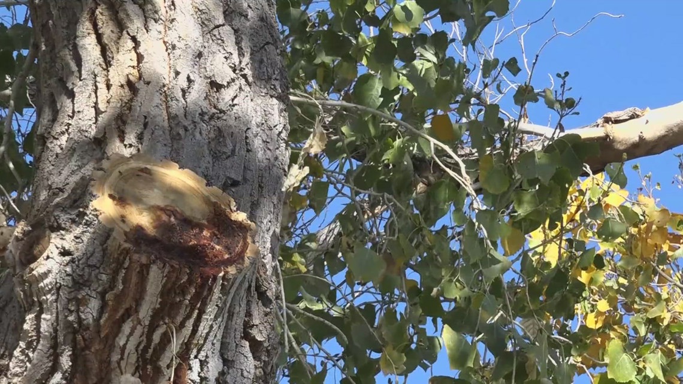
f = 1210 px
Operator: how far away is the spot at (100, 94) from the camera in this shot
A) 4 feet B) 8 feet
Robot: A)
Operator: Determine the distance from the spot at (175, 122) to the leaf located at (458, 349).
A) 2 feet B) 7 feet C) 12 feet D) 4 feet
Robot: A)
Operator: Report the depth value at the leaf located at (458, 349).
A) 3 feet B) 6 feet
Robot: B)
